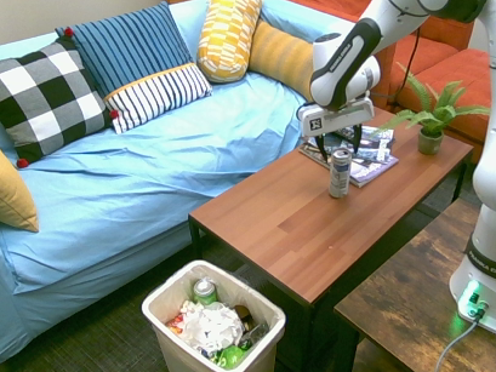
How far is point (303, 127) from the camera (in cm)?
124.8
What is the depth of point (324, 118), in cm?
125.0
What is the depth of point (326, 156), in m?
1.320
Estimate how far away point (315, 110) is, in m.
1.233
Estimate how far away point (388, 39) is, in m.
0.932
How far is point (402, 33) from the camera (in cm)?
92.6
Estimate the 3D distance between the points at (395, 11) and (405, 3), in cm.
2.8
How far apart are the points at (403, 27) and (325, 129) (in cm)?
40.8
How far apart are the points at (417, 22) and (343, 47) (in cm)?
15.2
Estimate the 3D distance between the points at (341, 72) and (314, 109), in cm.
23.8
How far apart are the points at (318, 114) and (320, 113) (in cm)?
0.7
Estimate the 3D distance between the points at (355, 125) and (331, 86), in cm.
27.3
